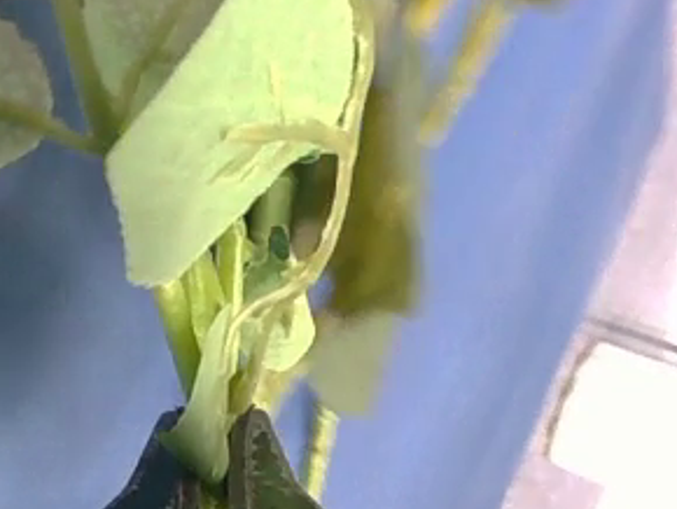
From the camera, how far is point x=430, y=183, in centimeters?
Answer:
approx. 26.4 centimeters
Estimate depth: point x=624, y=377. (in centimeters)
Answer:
approx. 55.5 centimeters
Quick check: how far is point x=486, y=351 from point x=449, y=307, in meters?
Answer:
approx. 0.064 meters
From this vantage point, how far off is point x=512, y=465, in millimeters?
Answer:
approx. 473 millimeters
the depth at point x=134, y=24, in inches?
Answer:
approx. 4.2 inches
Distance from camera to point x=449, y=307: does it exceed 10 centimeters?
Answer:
yep
